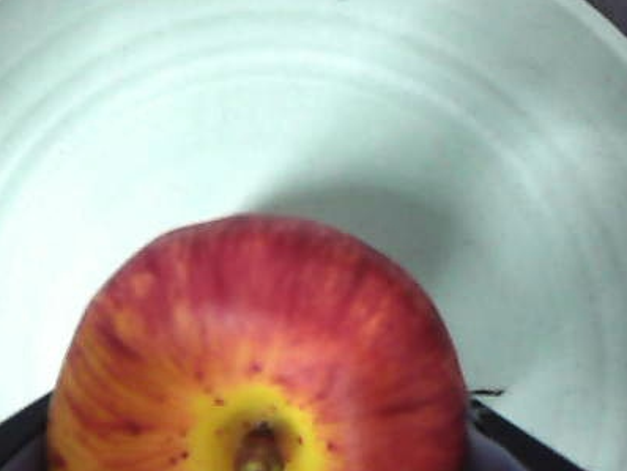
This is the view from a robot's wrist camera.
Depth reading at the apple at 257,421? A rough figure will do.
10cm

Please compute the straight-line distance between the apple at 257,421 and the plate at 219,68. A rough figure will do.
9cm

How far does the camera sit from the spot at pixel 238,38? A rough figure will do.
16cm

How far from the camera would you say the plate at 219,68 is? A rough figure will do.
16cm

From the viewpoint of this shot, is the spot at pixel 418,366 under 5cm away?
Nope

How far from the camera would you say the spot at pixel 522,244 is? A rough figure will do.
16cm

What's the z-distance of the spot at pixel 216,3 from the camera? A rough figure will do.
16cm

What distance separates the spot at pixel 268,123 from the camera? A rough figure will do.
17cm

